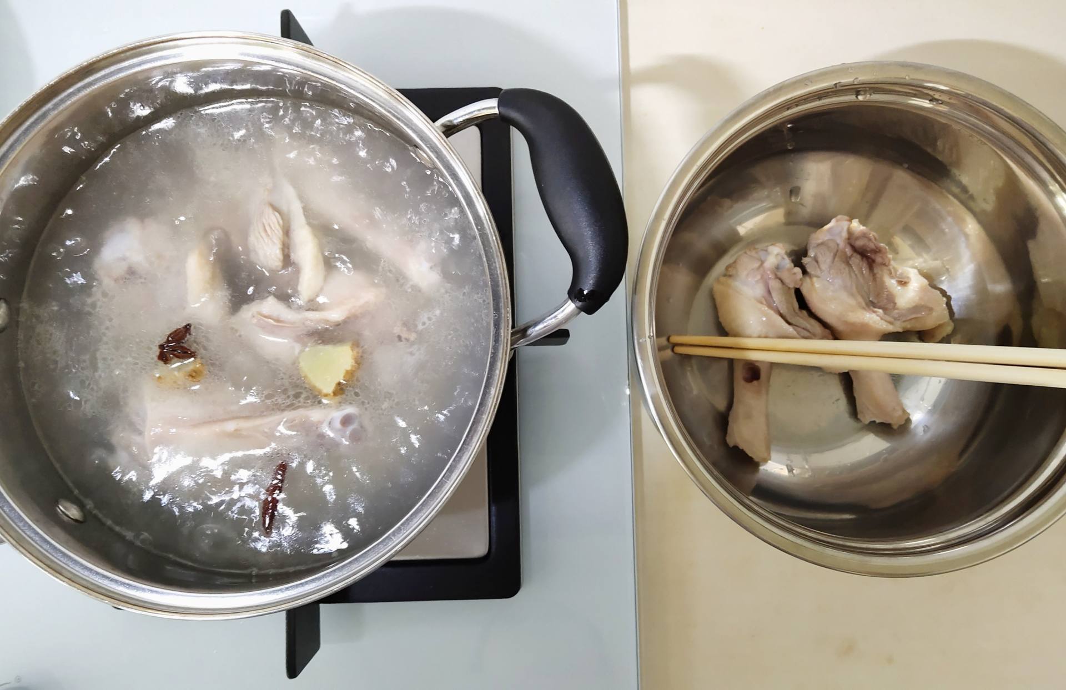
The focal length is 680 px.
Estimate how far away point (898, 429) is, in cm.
44.3
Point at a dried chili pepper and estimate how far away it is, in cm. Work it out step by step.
Location: (273, 496)
Endpoints: (265, 531), (281, 461)
Apparent size = √((281 − 265)² + (531 − 461)²) = 72 px
True size ≈ 3.7 cm
Depth = focal length × true size ÷ apparent size = 680 × 3.7 ÷ 72 = 34.9 cm
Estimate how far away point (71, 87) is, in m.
0.314
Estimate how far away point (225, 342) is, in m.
0.353
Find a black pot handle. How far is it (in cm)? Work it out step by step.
Location: (563, 195)
Endpoints: (527, 89), (601, 304)
Apparent size = √((601 − 527)² + (304 − 89)²) = 227 px
True size ≈ 10.0 cm
Depth = focal length × true size ÷ apparent size = 680 × 10.0 ÷ 227 = 30.0 cm
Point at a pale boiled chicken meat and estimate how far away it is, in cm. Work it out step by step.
Location: (759, 317)
Endpoints: (750, 456), (770, 244)
Apparent size = √((770 − 750)² + (456 − 244)²) = 213 px
True size ≈ 13.1 cm
Depth = focal length × true size ÷ apparent size = 680 × 13.1 ÷ 213 = 41.8 cm
